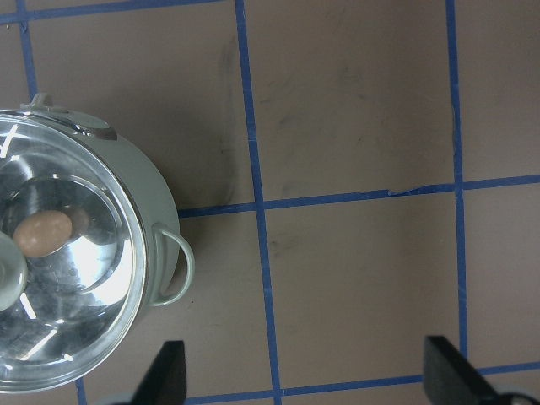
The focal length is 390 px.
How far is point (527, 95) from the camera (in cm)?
44.6
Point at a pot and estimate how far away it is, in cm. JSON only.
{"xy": [93, 242], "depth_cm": 40.0}
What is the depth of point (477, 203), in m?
0.460
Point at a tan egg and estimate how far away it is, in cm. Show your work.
Position in the image: (44, 232)
Edge pixels: (34, 213), (53, 251)
Span in the image = sqrt((53 - 34)**2 + (251 - 213)**2) = 42 px
True span ~ 4.2 cm
Distance from the camera = focal length * true span / span in the image = 390 * 4.2 / 42 = 39.0 cm
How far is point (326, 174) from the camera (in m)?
0.453
